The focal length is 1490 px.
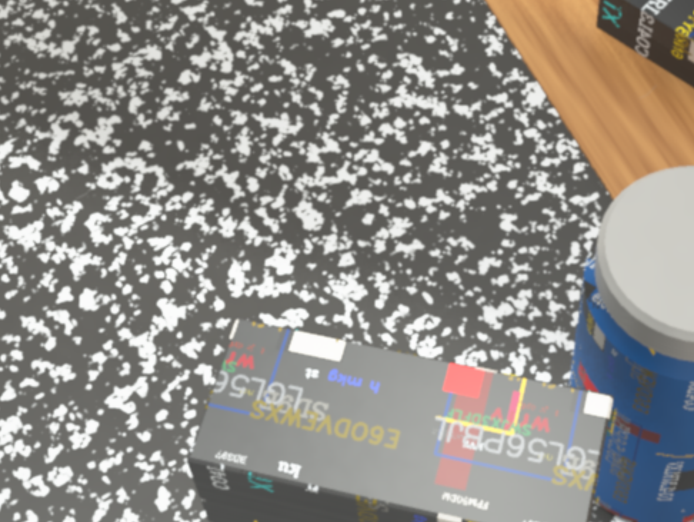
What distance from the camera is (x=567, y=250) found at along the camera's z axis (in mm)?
577

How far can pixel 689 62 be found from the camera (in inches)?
23.67

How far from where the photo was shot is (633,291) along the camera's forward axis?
0.412 m

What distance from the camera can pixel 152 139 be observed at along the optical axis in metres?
0.617

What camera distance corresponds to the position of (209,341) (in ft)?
1.857

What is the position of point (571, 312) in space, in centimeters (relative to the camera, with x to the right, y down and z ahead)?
(8.5, 2.0, 56.2)

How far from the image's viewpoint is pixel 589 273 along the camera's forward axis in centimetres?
43.7

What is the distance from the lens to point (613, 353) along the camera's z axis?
0.430 metres

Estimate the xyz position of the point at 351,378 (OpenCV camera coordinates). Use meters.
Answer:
(0.001, 0.028, 0.363)

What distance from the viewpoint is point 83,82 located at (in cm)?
63.6

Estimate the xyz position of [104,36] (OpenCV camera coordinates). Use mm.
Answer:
(-105, -97, 648)

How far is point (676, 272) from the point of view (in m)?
0.414
